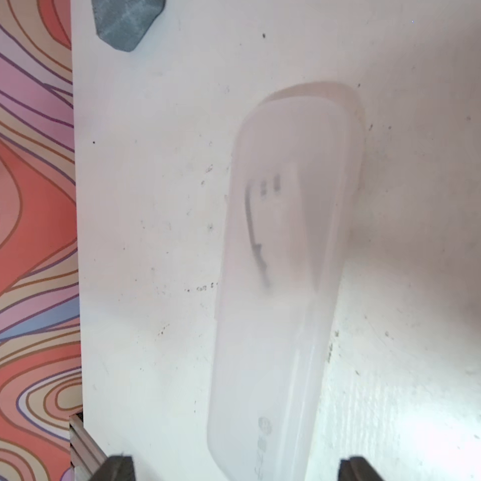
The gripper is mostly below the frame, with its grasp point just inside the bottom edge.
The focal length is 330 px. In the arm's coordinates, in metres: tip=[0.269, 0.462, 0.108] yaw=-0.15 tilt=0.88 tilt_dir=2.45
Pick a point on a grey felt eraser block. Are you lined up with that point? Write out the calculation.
Grey felt eraser block: at (126, 9)
Going straight down, the gripper lands at: (384, 393)
Error right in the image ≈ -0.191 m
Error up in the image ≈ 0.242 m
Image right, in the arm's axes = (cos(yaw), sin(yaw)) = (cos(-0.15), sin(-0.15)) = (0.989, -0.149)
Image up, in the arm's axes = (-sin(yaw), cos(yaw)) = (0.149, 0.989)
Move = error right * image right + error up * image up = -0.191 * (0.989, -0.149) + 0.242 * (0.149, 0.989) = (-0.153, 0.268) m
Target = tip + move = (0.269, 0.462) + (-0.153, 0.268) = (0.116, 0.730) m
Distance to move = sqrt((-0.153)^2 + 0.268^2) = 0.309 m
Lined up (within 0.02 m)? 0.309 >= 0.02, so no
